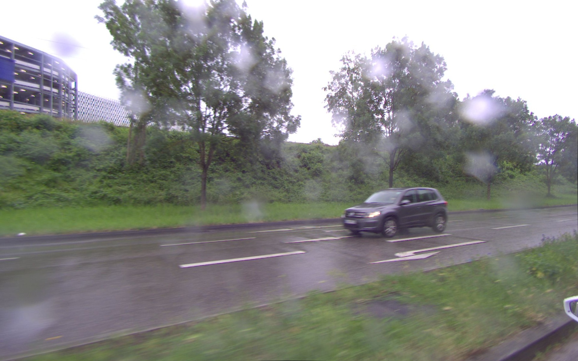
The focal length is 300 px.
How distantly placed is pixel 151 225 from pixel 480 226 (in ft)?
40.6

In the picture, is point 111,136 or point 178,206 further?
point 111,136

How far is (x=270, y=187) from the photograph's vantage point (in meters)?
22.9

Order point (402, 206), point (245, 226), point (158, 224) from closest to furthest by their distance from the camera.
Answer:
point (402, 206) < point (158, 224) < point (245, 226)

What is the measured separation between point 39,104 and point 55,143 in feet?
191

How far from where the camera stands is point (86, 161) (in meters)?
19.4

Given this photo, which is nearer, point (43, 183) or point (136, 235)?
point (136, 235)

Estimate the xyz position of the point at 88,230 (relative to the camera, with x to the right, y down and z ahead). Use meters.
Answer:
(-6.86, 1.56, 10.03)

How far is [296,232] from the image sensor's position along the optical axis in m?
15.0

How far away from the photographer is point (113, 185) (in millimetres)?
17665

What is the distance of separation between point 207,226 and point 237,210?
3891 millimetres

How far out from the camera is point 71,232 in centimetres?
977

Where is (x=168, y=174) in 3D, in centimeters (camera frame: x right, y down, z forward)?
(-878, -56, 2113)

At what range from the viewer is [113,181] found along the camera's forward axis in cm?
1874

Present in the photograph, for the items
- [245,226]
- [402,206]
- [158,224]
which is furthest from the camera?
[245,226]

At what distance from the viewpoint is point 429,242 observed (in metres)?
7.73

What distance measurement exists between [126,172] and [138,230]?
10564 millimetres

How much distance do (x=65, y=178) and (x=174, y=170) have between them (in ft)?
21.1

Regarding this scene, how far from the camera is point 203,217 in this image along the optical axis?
12.7 meters

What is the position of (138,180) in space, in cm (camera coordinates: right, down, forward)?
(-1014, -13, 1962)

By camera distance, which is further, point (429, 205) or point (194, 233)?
point (194, 233)

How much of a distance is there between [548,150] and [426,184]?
57.8ft

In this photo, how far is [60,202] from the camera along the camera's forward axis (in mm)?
15030
